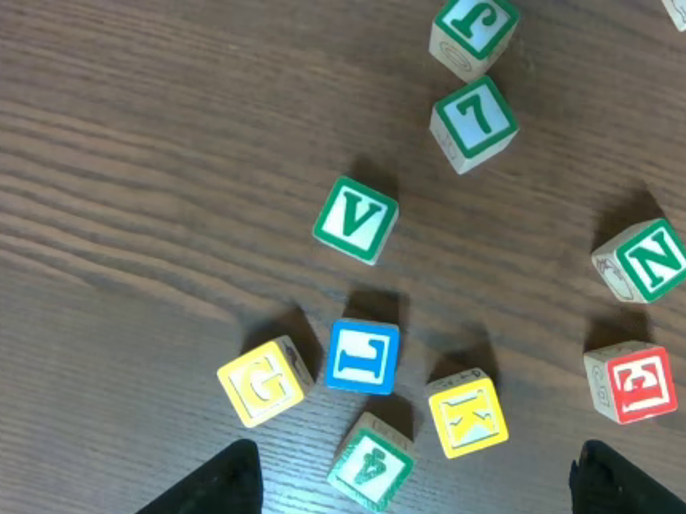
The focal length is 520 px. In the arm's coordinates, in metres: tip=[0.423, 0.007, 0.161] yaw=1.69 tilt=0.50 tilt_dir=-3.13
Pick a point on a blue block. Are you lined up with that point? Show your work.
Blue block: at (362, 361)
Going straight down, the gripper lands at: (394, 375)
Error right in the image ≈ -0.013 m
Error up in the image ≈ 0.006 m
Image right, in the arm's axes = (cos(yaw), sin(yaw)) = (cos(1.69), sin(1.69)) = (-0.119, 0.993)
Image up, in the arm's axes = (-sin(yaw), cos(yaw)) = (-0.993, -0.119)
Move = error right × image right + error up × image up = -0.013 × (-0.119, 0.993) + 0.006 × (-0.993, -0.119) = (-0.004, -0.014) m
Goal = tip + move = (0.423, 0.007) + (-0.004, -0.014) = (0.419, -0.007) m
Distance to move = √((-0.004)² + (-0.014)²) = 0.015 m
Lined up (within 0.02 m)? 0.015 < 0.02, so yes
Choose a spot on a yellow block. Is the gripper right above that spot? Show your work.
Yellow block: at (465, 406)
Going straight down, the gripper lands at: (394, 375)
Error right in the image ≈ 0.033 m
Error up in the image ≈ -0.014 m
Image right, in the arm's axes = (cos(yaw), sin(yaw)) = (cos(1.69), sin(1.69)) = (-0.119, 0.993)
Image up, in the arm's axes = (-sin(yaw), cos(yaw)) = (-0.993, -0.119)
Move = error right × image right + error up × image up = 0.033 × (-0.119, 0.993) + (-0.014) × (-0.993, -0.119) = (0.010, 0.034) m
Goal = tip + move = (0.423, 0.007) + (0.010, 0.034) = (0.433, 0.041) m
Distance to move = √(0.010² + 0.034²) = 0.035 m
Lined up (within 0.02 m)? 0.035 ≥ 0.02, so no
